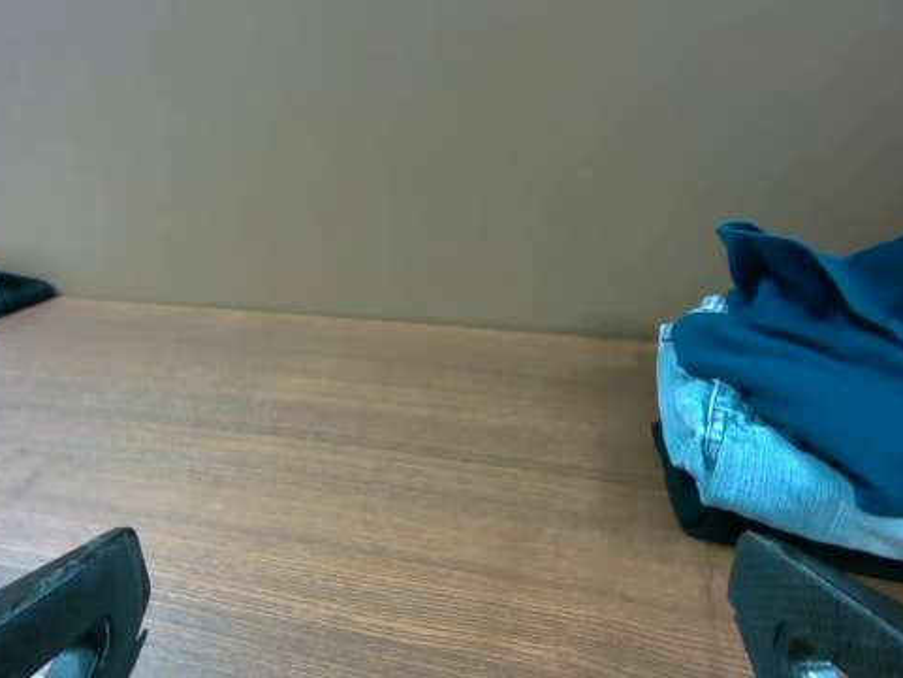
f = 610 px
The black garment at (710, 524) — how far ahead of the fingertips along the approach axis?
0.205 metres
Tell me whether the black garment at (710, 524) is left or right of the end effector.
right
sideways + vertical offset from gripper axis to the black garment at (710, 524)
right by 0.148 metres; down by 0.174 metres
